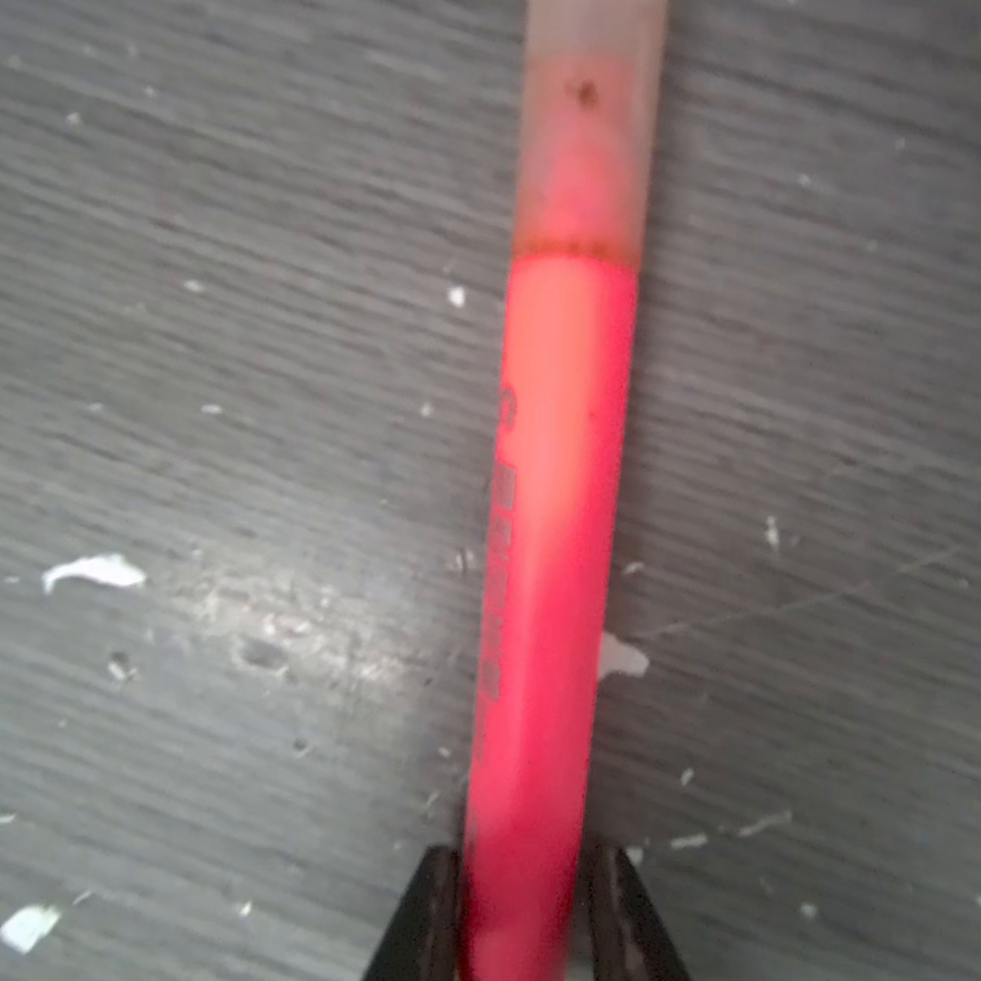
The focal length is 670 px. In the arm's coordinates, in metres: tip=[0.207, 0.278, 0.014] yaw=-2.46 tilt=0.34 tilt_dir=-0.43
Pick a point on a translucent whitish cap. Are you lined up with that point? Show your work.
Translucent whitish cap: pixel (599, 51)
Where the gripper would land: (524, 878)
Gap right in the picture ≈ 0.010 m
Gap up in the picture ≈ 0.098 m
Picture right, in the arm's axes = (cos(yaw), sin(yaw)) = (cos(-2.46), sin(-2.46)) = (-0.777, -0.630)
Picture up, in the arm's axes = (-sin(yaw), cos(yaw)) = (0.630, -0.777)
Move = gap right * picture right + gap up * picture up = 0.010 * (-0.777, -0.630) + 0.098 * (0.630, -0.777) = (0.054, -0.082) m
Goal = tip + move = (0.207, 0.278) + (0.054, -0.082) = (0.261, 0.196) m
Distance to move = sqrt(0.054^2 + (-0.082)^2) = 0.098 m
Lined up (within 0.02 m)? 0.098 >= 0.02, so no
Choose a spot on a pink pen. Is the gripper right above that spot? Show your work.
Pink pen: pixel (557, 567)
Where the gripper would land: (524, 878)
Gap right in the picture ≈ 0.005 m
Gap up in the picture ≈ 0.045 m
Picture right, in the arm's axes = (cos(yaw), sin(yaw)) = (cos(-2.46), sin(-2.46)) = (-0.777, -0.630)
Picture up, in the arm's axes = (-sin(yaw), cos(yaw)) = (0.630, -0.777)
Move = gap right * picture right + gap up * picture up = 0.005 * (-0.777, -0.630) + 0.045 * (0.630, -0.777) = (0.024, -0.038) m
Goal = tip + move = (0.207, 0.278) + (0.024, -0.038) = (0.231, 0.240) m
Distance to move = sqrt(0.024^2 + (-0.038)^2) = 0.045 m
Lined up (within 0.02 m)? 0.045 >= 0.02, so no
